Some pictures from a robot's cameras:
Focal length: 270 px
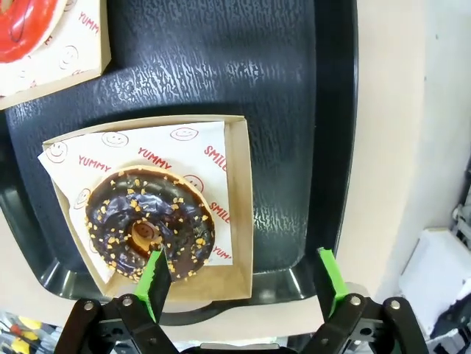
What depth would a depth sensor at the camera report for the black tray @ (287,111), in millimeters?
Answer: I'd say 174 millimeters.
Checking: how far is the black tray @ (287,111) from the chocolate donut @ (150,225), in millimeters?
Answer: It comes to 115 millimeters.
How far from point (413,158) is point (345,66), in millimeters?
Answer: roughly 114 millimeters
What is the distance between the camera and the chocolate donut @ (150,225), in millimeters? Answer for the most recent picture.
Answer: Around 153 millimeters.
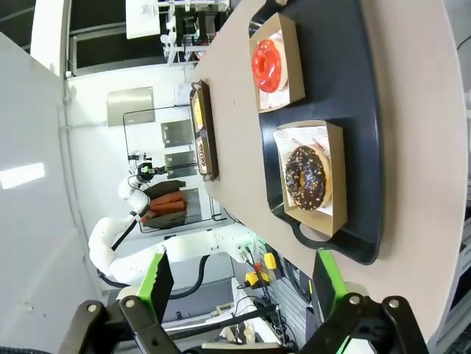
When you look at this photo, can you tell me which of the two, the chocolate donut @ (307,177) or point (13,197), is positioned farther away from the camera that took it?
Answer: Looks like point (13,197).
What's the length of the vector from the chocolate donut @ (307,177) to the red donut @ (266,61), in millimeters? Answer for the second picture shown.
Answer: It's about 201 millimeters.
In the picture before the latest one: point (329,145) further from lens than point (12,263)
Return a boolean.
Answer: false
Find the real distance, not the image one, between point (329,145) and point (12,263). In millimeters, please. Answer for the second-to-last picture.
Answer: It's about 371 millimeters.
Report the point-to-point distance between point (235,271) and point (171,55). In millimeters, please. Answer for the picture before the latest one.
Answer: They're about 169 millimeters apart.
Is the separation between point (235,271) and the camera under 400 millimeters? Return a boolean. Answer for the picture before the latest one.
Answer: true
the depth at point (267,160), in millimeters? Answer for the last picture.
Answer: About 510 millimeters from the camera.
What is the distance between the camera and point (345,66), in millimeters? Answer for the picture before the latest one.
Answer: It's roughly 145 millimeters from the lens.
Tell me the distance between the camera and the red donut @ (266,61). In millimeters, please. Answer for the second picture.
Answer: It's 405 millimeters away.
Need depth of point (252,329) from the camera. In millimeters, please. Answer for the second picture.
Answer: The depth is 1165 millimeters.
